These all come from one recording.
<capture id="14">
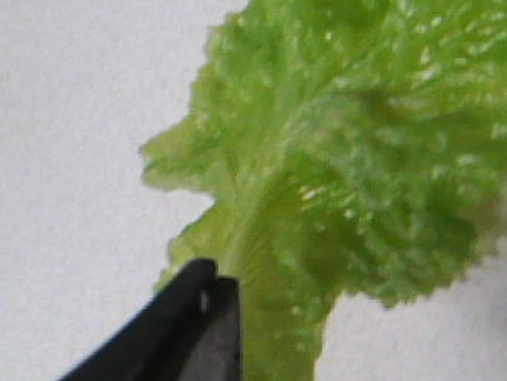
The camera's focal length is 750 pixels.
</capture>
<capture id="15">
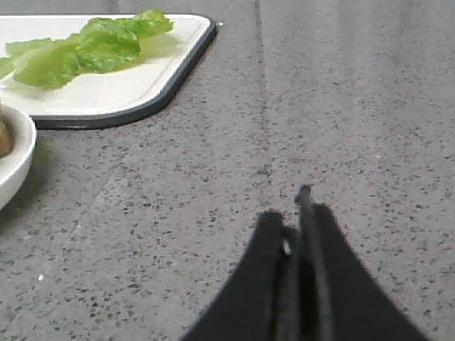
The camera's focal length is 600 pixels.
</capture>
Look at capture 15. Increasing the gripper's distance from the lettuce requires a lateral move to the right.
